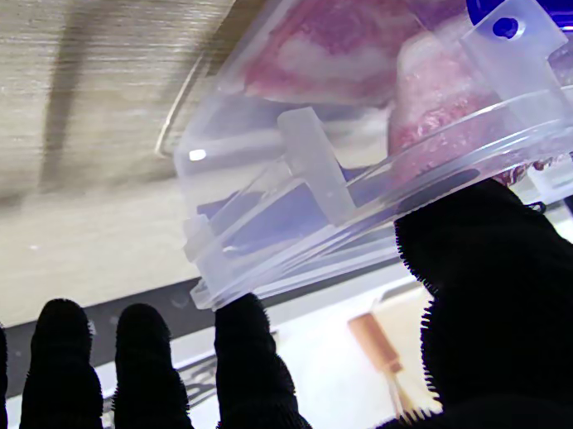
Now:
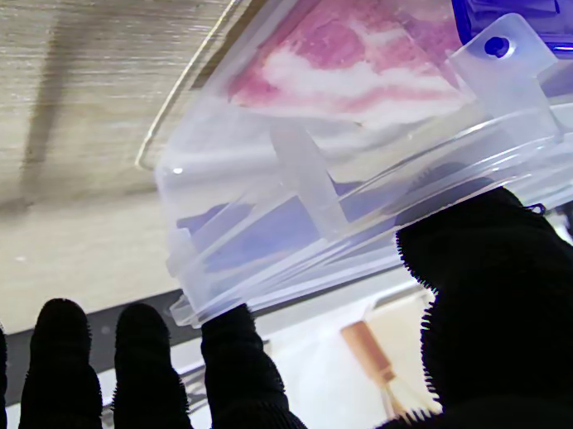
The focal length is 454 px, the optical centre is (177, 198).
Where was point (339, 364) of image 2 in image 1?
[346, 355]
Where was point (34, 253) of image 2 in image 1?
[47, 242]
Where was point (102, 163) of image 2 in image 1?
[117, 151]
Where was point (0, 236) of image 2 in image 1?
[15, 224]
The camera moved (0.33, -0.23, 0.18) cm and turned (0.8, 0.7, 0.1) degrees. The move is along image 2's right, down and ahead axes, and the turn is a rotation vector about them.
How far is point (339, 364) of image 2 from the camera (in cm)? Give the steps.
Same point in image 1: (346, 355)
Lens distortion: small
Without the rotation = (346, 355) rotated by (-0.8, -0.7, -0.1) degrees = (341, 361)
Disparity in y = 361 − 364 = -3 px, too small to triangulate
Depth by eye ≈ 62.4 cm
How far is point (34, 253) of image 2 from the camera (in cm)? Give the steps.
Same point in image 1: (47, 242)
Lens distortion: small
Without the rotation = (47, 242) rotated by (-0.8, -0.7, -0.1) degrees = (41, 249)
Disparity in x = 41 − 34 = 7 px, too small to triangulate
Depth by eye ≈ 24.9 cm
